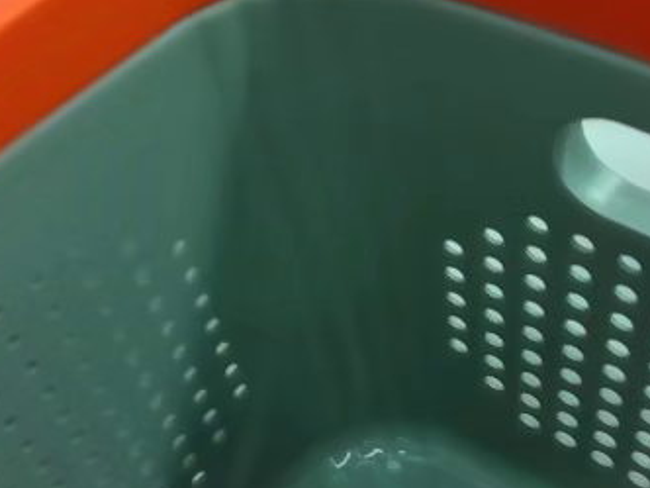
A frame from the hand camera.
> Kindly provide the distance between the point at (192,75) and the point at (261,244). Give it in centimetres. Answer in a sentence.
The distance is about 5.5 centimeters.
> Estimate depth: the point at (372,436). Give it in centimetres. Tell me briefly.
Depth: 34.3 centimeters.
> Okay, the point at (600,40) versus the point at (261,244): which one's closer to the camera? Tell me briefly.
Going with the point at (600,40).
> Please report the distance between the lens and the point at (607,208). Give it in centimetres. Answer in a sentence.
That's 23.3 centimeters.
